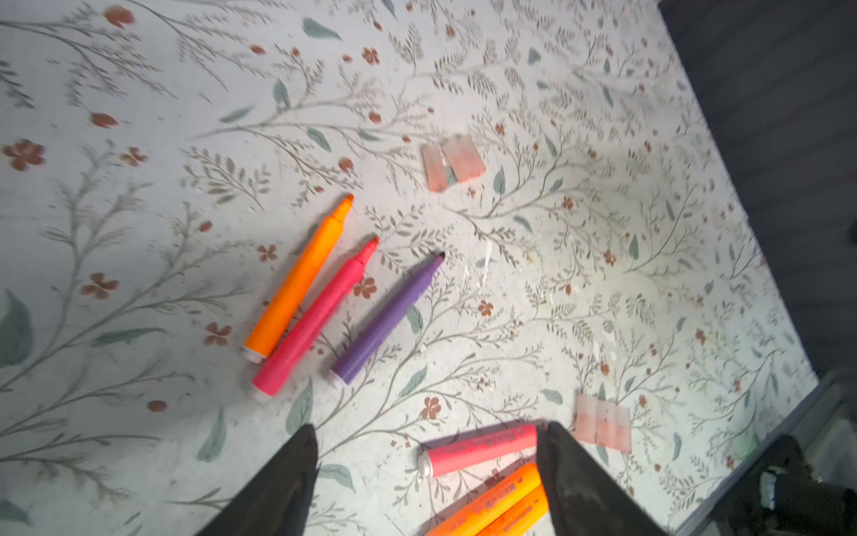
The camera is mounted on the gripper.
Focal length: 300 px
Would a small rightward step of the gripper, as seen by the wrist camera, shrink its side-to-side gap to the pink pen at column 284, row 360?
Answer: No
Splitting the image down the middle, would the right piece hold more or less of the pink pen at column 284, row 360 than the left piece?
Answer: Less
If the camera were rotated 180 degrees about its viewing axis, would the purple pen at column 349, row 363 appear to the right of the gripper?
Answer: Yes
